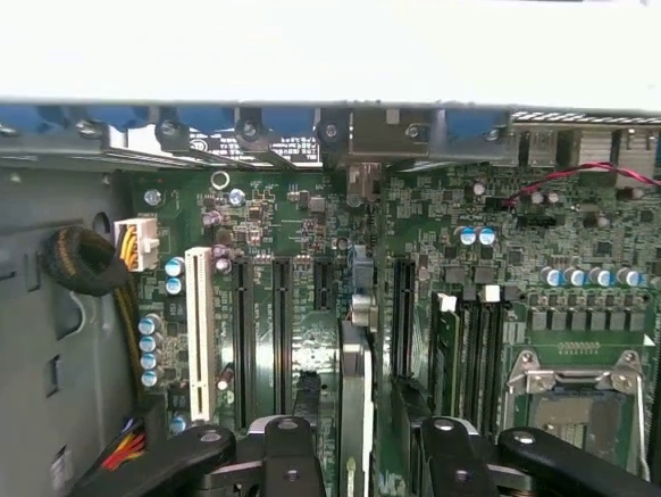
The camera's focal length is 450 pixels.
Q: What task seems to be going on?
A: A gripper seems to be handling a card in a computer's expansion slots.
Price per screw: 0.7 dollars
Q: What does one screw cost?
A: 0.7 dollars
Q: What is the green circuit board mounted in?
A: It is mounted inside an open grey metal computer case.
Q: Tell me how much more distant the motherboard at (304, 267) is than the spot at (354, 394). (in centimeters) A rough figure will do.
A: approximately 7 cm
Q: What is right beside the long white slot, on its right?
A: A long black slot is to the right of the white one.
